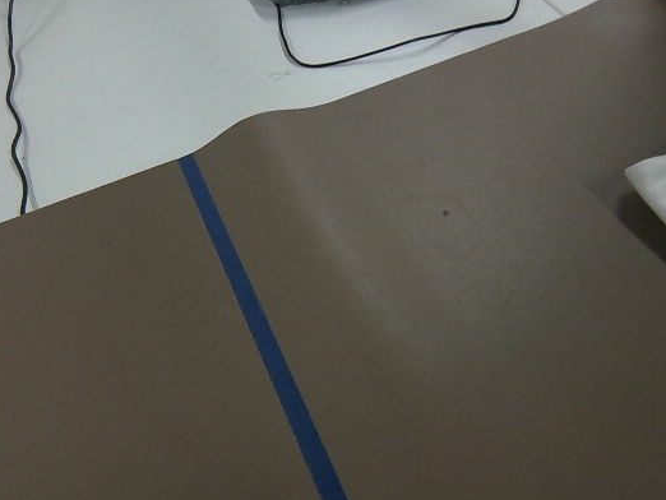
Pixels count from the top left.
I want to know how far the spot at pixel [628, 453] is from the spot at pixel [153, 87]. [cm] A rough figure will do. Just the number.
51
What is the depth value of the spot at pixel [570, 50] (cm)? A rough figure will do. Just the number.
41
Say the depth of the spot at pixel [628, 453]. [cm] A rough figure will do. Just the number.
25
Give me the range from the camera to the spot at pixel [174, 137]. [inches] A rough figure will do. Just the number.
21
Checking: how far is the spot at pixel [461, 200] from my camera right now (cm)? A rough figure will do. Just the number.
34
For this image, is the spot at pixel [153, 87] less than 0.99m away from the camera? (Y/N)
Y.
